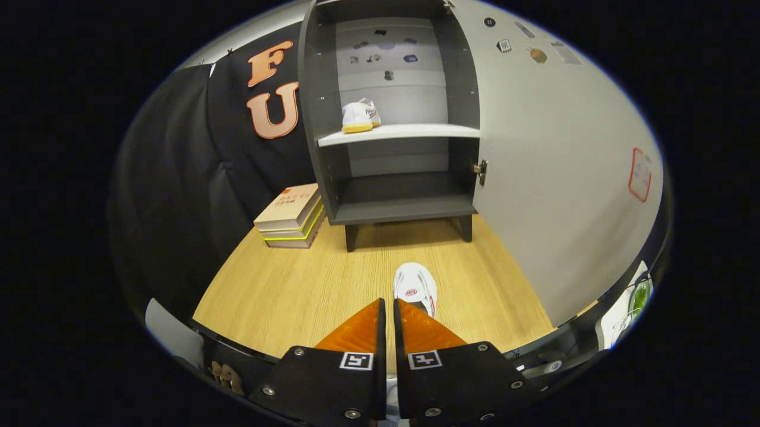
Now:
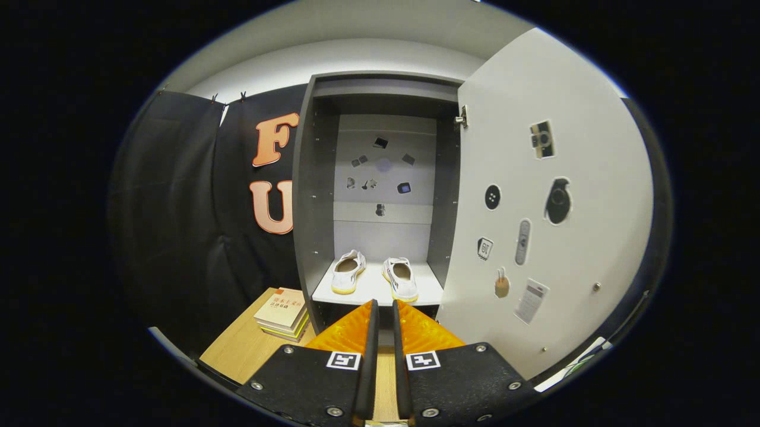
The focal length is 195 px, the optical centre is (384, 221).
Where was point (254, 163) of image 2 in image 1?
[249, 85]
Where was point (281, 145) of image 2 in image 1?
[276, 62]
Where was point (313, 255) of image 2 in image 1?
[321, 102]
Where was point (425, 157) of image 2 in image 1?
[426, 39]
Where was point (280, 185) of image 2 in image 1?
[279, 90]
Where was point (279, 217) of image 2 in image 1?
[280, 118]
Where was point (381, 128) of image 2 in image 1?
[378, 24]
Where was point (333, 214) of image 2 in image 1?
[339, 87]
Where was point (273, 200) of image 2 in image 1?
[272, 106]
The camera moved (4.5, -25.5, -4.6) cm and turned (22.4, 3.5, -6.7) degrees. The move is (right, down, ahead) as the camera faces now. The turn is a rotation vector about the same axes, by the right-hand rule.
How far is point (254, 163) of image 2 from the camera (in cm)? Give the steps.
In image 1: (249, 85)
Lens distortion: too large to triangulate
Depth by eye ≈ 77.1 cm
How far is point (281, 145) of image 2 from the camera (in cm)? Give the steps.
In image 1: (276, 62)
Lens distortion: too large to triangulate
Depth by eye ≈ 75.3 cm
